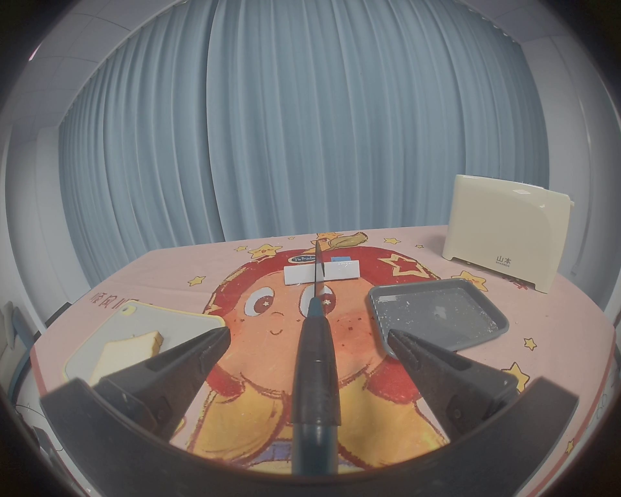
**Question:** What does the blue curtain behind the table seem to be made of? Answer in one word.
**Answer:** Fabric

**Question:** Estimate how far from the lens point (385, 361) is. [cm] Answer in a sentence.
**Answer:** From the viewpoint of this photo, point (385, 361) is 12.5 cm away.

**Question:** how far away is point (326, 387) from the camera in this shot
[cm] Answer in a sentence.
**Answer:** The distance between the lens and point (326, 387) is 6.7 cm.

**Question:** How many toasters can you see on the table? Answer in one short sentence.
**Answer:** There is one toaster on the table.

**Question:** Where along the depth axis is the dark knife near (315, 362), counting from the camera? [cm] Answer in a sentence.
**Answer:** The distance between the lens and the dark knife near (315, 362) is 8.0 cm.

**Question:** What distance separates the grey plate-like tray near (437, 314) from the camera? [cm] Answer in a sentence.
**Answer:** The camera is separated from the grey plate-like tray near (437, 314) by 15.5 cm.

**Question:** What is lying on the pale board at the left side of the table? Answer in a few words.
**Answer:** A piece of bread

